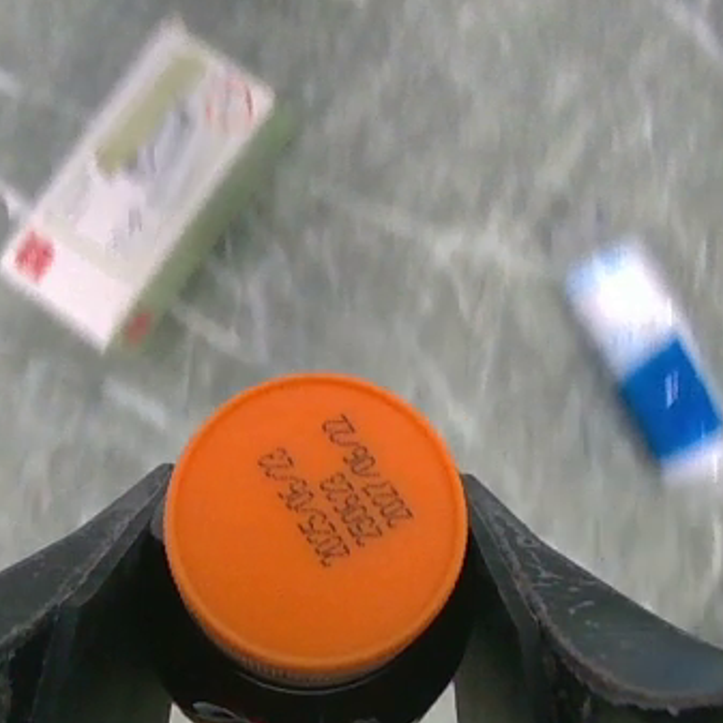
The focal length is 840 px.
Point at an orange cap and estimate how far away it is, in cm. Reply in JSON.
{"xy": [314, 505], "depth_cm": 10.4}
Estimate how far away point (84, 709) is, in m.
0.087
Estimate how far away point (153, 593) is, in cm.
11.4
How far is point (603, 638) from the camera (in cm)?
7.9
